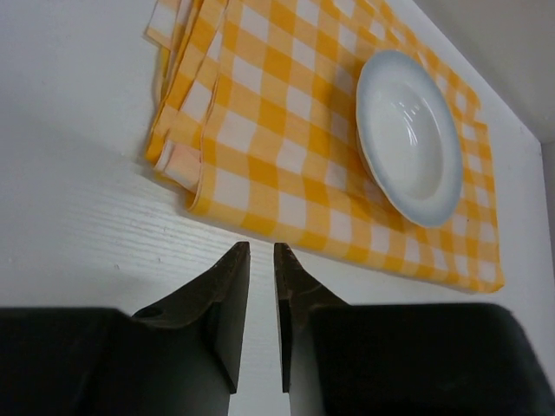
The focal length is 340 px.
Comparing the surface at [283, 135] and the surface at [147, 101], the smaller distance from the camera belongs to the surface at [147, 101].
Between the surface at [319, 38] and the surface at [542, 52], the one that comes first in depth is the surface at [319, 38].
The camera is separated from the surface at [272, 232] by 24.7 cm.
